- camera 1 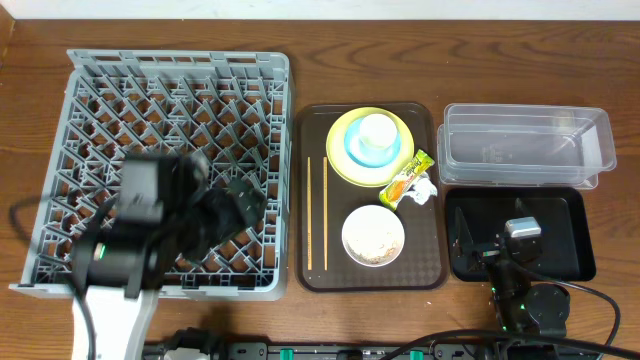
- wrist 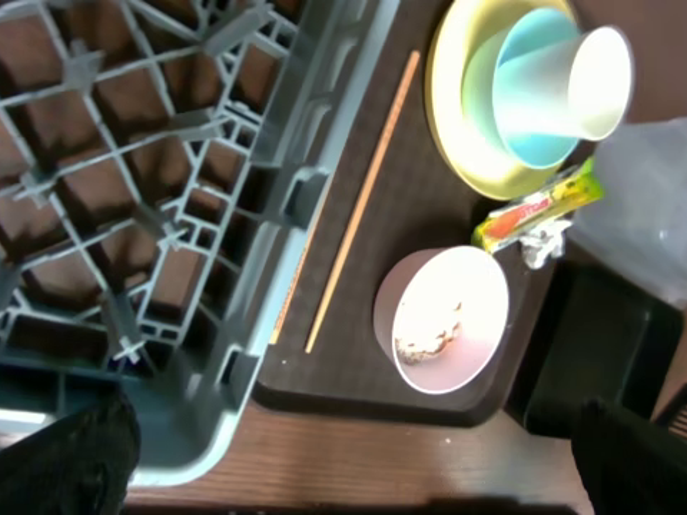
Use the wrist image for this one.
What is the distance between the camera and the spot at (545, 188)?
41.3 centimetres
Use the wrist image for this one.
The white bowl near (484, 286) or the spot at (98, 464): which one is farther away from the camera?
the white bowl near (484, 286)
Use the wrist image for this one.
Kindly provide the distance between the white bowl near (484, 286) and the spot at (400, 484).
20.6 centimetres
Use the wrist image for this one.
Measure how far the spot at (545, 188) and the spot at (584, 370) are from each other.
27.3 centimetres
